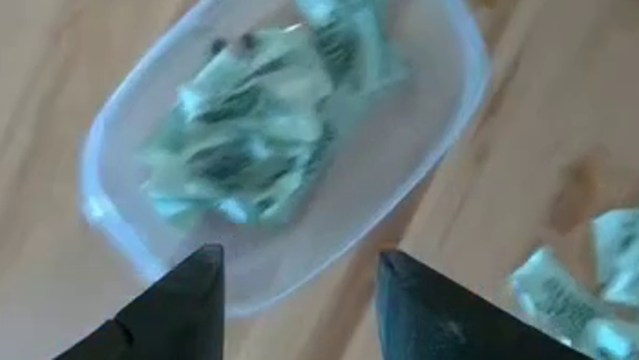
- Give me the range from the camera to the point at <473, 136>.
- 27.2 centimeters.
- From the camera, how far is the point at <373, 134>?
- 26.2 centimeters.
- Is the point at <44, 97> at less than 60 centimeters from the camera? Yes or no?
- Yes.
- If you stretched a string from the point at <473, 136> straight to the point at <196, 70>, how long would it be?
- 12.5 centimeters.
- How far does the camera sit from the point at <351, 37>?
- 24.1 centimeters.
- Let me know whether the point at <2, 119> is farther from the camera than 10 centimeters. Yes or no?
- Yes.
